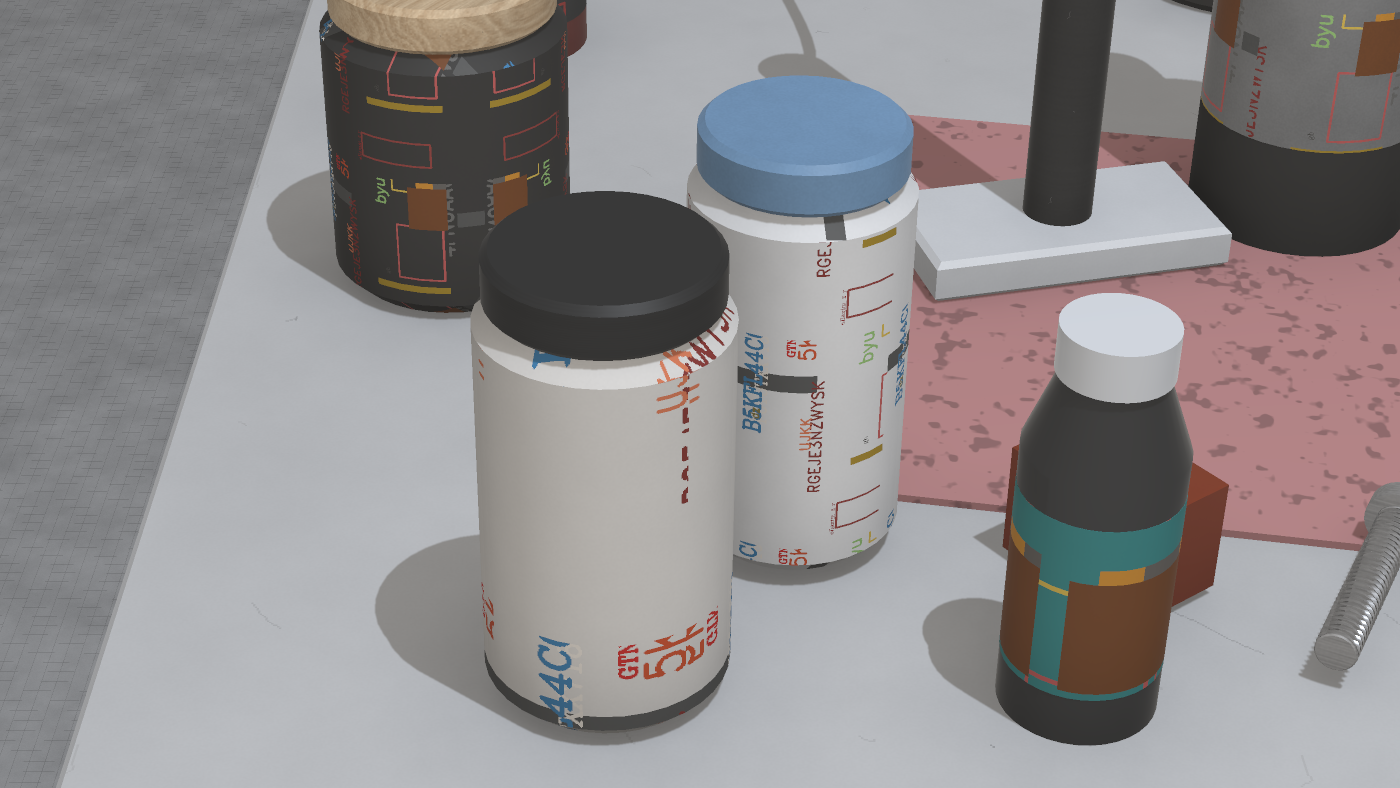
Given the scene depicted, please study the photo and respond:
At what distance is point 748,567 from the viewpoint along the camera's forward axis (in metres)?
0.70

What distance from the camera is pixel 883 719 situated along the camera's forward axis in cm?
64.3

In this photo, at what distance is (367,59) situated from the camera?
76.8 cm

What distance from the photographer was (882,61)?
0.98m

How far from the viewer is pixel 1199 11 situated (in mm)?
1031

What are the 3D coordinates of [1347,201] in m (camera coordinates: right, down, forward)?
(0.221, -0.066, 0.839)

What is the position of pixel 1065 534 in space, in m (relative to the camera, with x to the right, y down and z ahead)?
(0.090, 0.034, 0.603)

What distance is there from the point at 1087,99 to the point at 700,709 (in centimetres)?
27.5

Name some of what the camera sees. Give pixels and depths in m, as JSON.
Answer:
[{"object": "bottle", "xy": [1096, 526], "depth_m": 0.599}, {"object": "bolt", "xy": [1364, 583], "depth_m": 0.668}]

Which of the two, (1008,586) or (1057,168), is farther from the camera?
(1057,168)

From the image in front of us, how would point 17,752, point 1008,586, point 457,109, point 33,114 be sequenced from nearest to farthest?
point 1008,586, point 457,109, point 17,752, point 33,114

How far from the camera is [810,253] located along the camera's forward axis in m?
0.63

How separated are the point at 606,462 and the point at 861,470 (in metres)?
0.11

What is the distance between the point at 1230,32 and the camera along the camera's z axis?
0.83 m

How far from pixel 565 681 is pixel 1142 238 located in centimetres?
30.4

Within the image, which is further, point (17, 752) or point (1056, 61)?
point (17, 752)

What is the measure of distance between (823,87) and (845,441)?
0.10 m

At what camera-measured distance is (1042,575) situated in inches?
24.17
